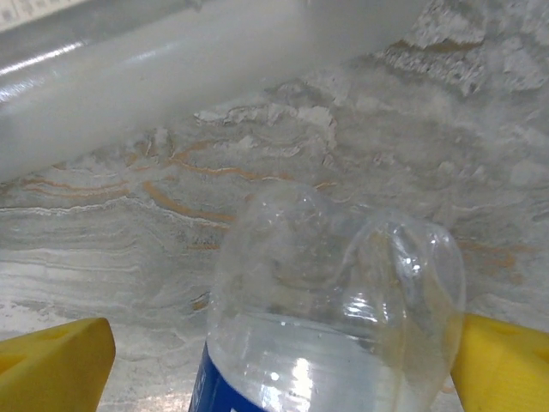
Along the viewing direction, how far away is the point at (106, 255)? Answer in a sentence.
It's roughly 0.126 m from the lens.
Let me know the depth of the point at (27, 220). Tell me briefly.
About 0.129 m from the camera.
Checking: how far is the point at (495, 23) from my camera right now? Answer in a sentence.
Its depth is about 0.120 m.
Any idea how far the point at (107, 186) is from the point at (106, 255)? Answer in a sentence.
They're about 0.026 m apart.
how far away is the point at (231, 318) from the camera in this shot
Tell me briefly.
Estimated at 0.111 m.
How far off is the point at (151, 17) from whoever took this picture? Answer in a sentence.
I'd say 0.129 m.
